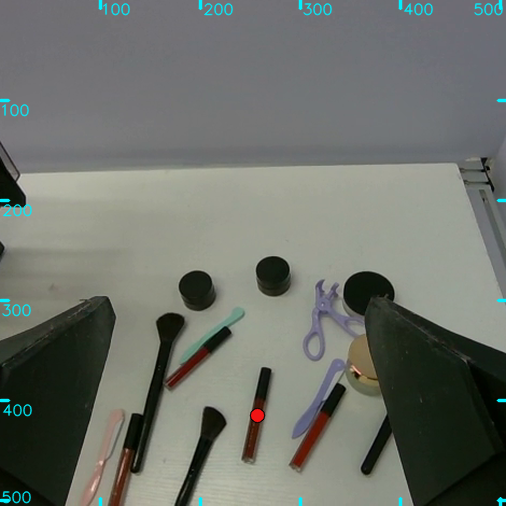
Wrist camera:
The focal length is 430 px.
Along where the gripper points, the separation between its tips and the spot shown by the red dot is 0.084 m.
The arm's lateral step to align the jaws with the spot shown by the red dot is 0.023 m to the right.
